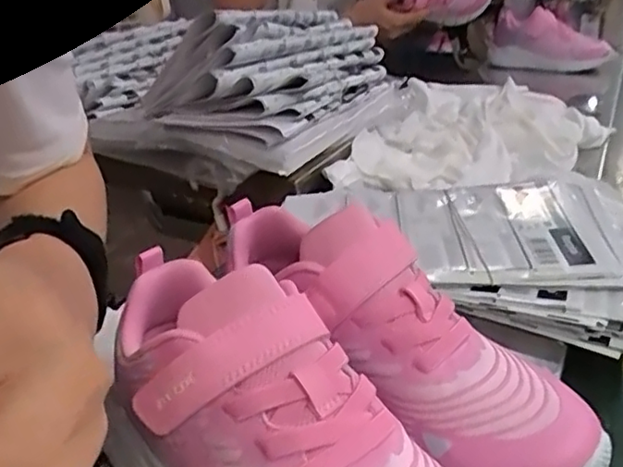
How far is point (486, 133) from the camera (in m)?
0.705
